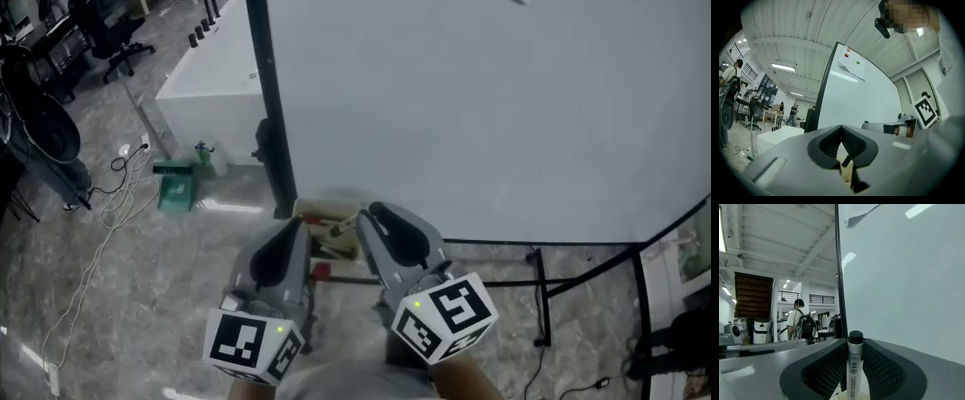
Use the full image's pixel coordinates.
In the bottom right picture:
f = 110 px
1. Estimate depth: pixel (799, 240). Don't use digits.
Two hundred eight centimetres.
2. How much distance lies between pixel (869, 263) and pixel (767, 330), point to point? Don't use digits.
Three hundred eighty-eight centimetres.
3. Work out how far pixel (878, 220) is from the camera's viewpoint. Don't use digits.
Eighteen centimetres.
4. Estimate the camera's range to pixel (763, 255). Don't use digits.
Two hundred twenty-three centimetres.
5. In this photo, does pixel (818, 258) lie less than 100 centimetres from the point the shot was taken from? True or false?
False.
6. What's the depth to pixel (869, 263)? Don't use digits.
Twenty centimetres.
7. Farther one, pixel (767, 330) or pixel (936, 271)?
Pixel (767, 330).
